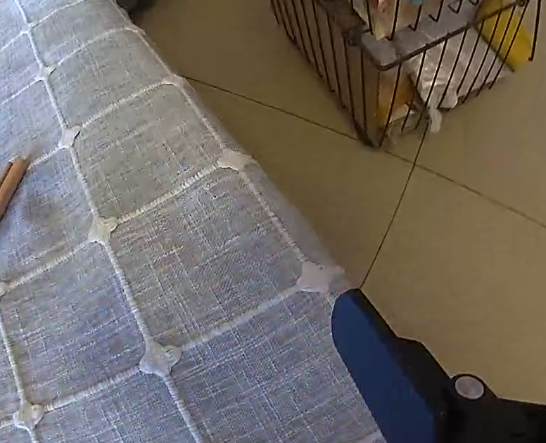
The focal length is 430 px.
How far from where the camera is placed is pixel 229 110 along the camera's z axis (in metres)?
0.617

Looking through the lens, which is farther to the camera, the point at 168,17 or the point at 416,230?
the point at 168,17

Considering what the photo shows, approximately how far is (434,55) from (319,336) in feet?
1.249

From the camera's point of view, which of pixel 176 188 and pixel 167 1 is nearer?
pixel 176 188

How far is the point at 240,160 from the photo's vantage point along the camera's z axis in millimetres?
210

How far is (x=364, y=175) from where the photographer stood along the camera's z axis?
1.845 feet

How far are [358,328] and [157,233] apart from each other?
122 millimetres

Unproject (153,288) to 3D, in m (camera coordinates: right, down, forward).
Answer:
(-0.053, 0.031, 0.187)

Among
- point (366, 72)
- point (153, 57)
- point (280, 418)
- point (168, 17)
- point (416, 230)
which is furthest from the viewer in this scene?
point (168, 17)

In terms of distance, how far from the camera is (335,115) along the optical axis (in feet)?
1.951

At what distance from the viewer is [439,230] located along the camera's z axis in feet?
1.735

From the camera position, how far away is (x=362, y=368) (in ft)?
0.328

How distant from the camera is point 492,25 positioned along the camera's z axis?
1.471ft

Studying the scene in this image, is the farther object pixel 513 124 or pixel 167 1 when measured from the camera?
pixel 167 1

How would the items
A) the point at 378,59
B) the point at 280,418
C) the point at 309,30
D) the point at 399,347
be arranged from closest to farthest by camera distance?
the point at 399,347
the point at 280,418
the point at 378,59
the point at 309,30

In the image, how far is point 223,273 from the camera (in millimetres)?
187

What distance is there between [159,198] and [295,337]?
9.4 cm

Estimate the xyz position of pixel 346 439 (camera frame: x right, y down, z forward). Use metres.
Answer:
(0.034, 0.085, 0.155)

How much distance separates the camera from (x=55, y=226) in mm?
208

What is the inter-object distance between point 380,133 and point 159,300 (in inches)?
14.94

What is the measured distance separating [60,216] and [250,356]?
125 mm

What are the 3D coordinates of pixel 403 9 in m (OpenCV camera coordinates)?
(0.119, -0.169, 0.321)

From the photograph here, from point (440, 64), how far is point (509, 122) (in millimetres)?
210
